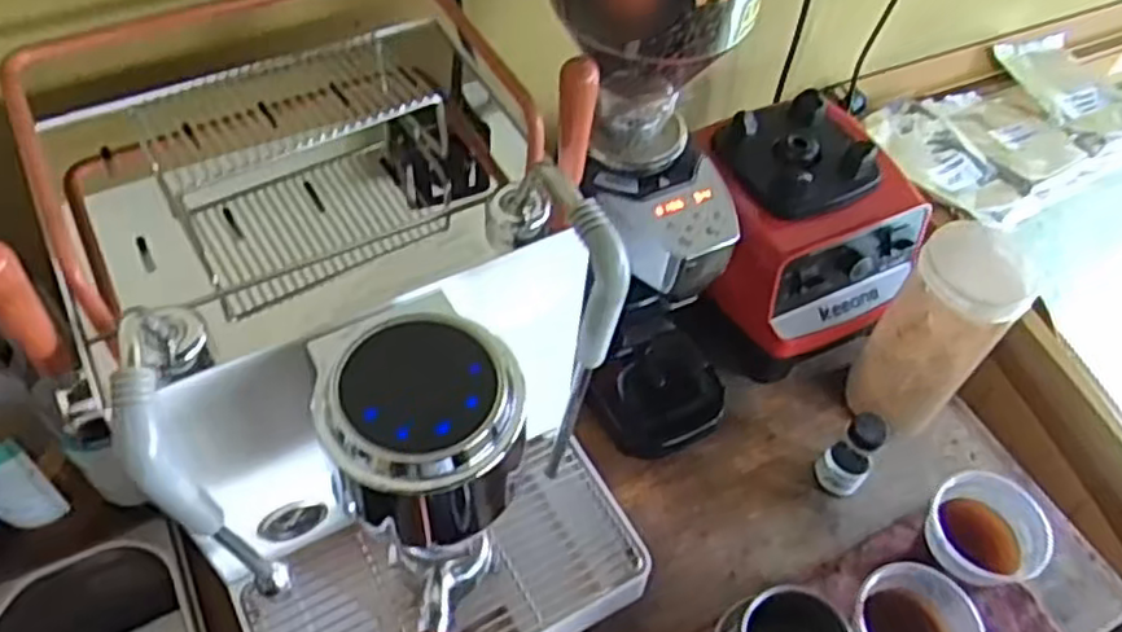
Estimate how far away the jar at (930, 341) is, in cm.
74.4
